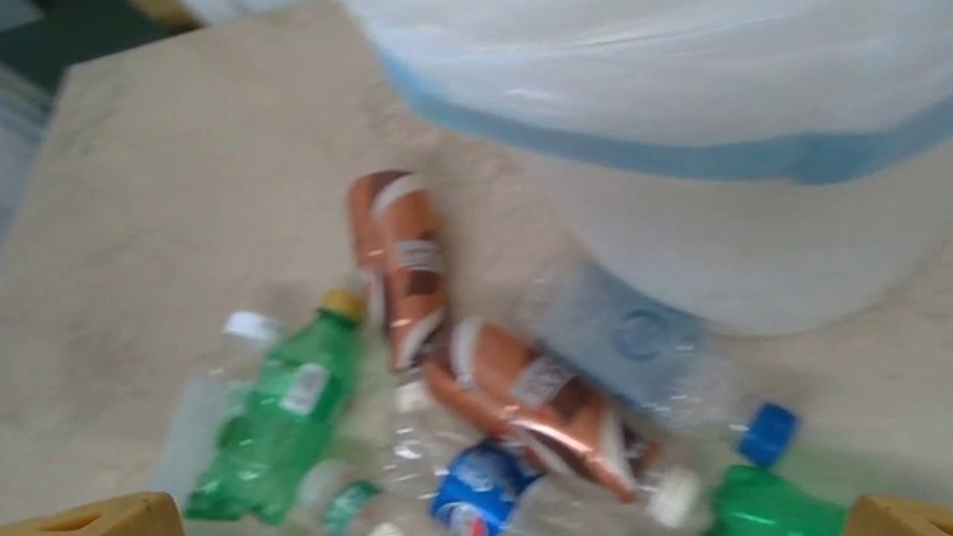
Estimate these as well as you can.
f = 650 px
With the gripper held still, toward which side of the image should the blue cap at pixel (770, 427) be moved to come in line with it? Answer in JSON.
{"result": "left"}

Along the image's horizontal axis, which side of the jaws does the blue label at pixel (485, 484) fall on? Answer in JSON.
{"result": "left"}

